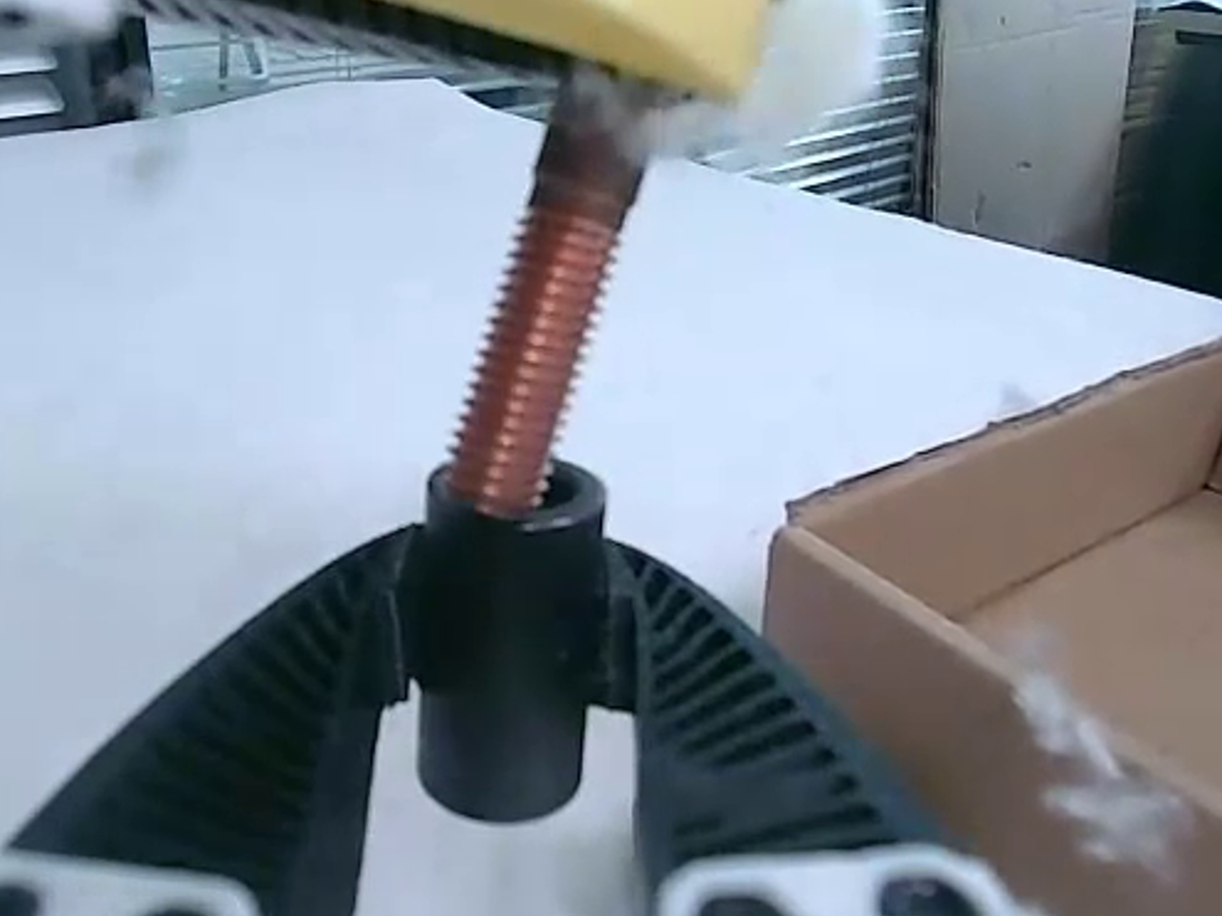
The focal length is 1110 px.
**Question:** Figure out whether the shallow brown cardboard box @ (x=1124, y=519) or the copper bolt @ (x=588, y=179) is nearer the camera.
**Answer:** the copper bolt

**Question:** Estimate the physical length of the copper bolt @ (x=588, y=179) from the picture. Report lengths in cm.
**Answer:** 3.7 centimeters

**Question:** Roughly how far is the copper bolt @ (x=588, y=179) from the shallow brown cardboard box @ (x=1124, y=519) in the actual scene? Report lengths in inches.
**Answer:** 8.4 inches

